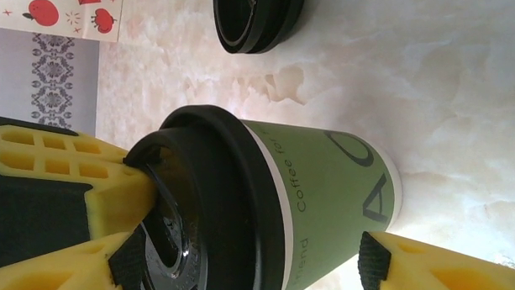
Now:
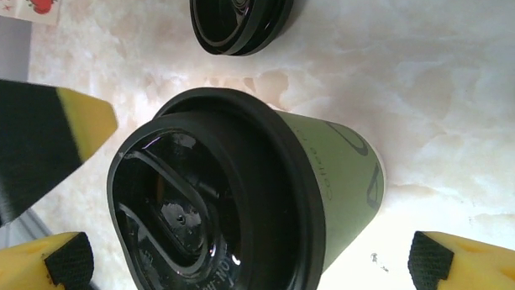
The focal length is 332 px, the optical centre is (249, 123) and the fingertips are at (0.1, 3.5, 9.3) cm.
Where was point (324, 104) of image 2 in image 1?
[337, 95]
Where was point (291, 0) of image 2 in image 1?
out of view
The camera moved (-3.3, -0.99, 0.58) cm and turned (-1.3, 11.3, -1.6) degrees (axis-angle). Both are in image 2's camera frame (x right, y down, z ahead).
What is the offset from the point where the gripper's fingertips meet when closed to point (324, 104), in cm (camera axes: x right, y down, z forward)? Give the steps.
Same point in image 1: (337, 95)
Lens distortion: small
Without the rotation = (337, 95) rotated by (1.3, -11.3, 1.6) degrees = (271, 90)
Parallax in x = 271 - 324 = -53 px
Pixels from centre = 271 - 249 = 22 px
Depth = (focal length * move right - pixels from centre * move ahead) / parallax = (332 * (-3.3) - 22 * 0.58) / (-53) = (-1095.6 - 12.76) / (-53) = -1108.36 / (-53) = 20.9 cm
Right of the camera = (x - centre x) * depth / focal length = (324 - 249) * 20.9 / 332 = 4.7 cm
Down from the camera = (y - centre y) * depth / focal length = (104 - 123) * 20.9 / 332 = -1.2 cm
From the fingertips = (right, down, depth) - fingertips = (4.7, -1.2, 20.9) - (0.1, 3.5, 9.3) = (4.6, -4.7, 11.6) cm
Between the fingers? no
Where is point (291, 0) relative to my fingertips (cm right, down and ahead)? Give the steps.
Same point in image 1: out of view, so can't triangulate
Depth by eye ≈ 19.9 cm
Right of the camera = (x - centre x) * depth / focal length = (291 - 249) * 19.9 / 332 = 2.5 cm
Down from the camera = (y - centre y) * depth / focal length = (0 - 123) * 19.9 / 332 = -7.4 cm
From the fingertips = (right, down, depth) - fingertips = (2.5, -7.4, 19.9) - (0.1, 3.5, 9.3) = (2.4, -10.9, 10.6) cm
Between the fingers? no
